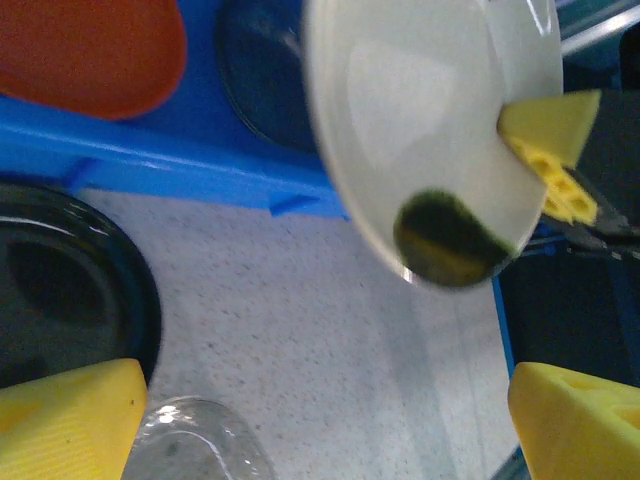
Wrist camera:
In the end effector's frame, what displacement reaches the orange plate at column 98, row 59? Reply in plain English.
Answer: To get to the orange plate at column 98, row 59: 140 millimeters left, 64 millimeters up and 189 millimeters forward.
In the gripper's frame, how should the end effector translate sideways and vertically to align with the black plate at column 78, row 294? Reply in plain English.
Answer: Aligning the claw with the black plate at column 78, row 294 in the gripper's frame takes 139 millimeters left and 53 millimeters down.
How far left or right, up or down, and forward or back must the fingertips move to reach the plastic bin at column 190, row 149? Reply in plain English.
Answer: That's 63 millimeters left, 28 millimeters up and 110 millimeters forward.
